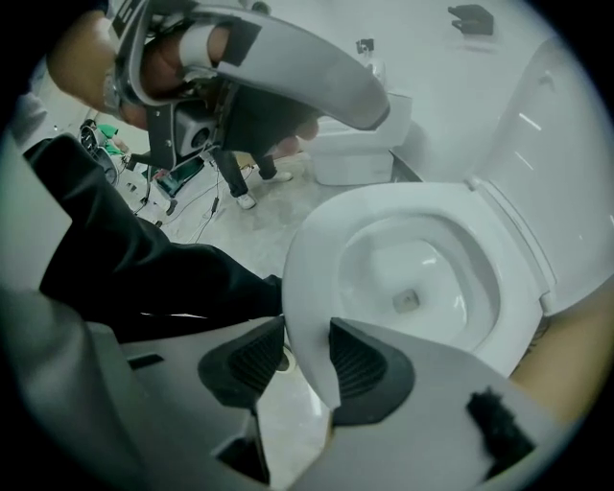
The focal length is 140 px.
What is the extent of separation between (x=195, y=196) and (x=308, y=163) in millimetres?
1297

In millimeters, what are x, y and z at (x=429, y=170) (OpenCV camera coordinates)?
(754, -472, 688)

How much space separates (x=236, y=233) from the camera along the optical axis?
2.902ft

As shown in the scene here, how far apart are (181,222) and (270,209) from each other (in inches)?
37.60

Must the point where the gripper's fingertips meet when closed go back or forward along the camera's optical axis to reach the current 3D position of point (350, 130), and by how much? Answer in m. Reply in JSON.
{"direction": "forward", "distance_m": 0.542}

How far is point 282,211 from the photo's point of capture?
36.11 inches

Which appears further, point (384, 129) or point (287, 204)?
point (287, 204)

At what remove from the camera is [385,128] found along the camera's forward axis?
602mm

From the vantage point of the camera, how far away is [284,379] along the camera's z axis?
1.494 feet

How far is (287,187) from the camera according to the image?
3.473 ft

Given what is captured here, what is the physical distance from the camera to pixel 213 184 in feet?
4.492

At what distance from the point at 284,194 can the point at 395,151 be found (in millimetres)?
973

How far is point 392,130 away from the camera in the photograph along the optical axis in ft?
2.007

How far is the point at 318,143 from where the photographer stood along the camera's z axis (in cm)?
70.4

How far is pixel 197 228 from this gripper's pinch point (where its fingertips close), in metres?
1.288

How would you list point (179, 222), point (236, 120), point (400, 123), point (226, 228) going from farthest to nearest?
point (179, 222)
point (226, 228)
point (400, 123)
point (236, 120)

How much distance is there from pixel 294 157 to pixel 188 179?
5.767 ft

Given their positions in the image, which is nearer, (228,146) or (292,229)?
(228,146)

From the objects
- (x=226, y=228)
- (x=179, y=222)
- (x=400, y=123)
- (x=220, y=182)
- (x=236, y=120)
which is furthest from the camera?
(x=220, y=182)

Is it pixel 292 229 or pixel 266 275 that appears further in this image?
pixel 292 229

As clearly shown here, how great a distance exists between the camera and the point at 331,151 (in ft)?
2.501

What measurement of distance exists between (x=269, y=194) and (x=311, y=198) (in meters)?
0.344

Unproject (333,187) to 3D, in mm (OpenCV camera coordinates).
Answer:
(174, -413, 978)

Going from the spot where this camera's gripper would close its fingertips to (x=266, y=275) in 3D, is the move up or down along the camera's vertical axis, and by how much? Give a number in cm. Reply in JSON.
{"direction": "down", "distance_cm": 9.7}

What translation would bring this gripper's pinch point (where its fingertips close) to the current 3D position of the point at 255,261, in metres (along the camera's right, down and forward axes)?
(-0.280, 0.033, 0.642)

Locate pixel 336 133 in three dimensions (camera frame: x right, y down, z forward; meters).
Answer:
(0.146, -0.598, 0.653)

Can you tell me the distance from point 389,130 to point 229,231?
3.795 feet
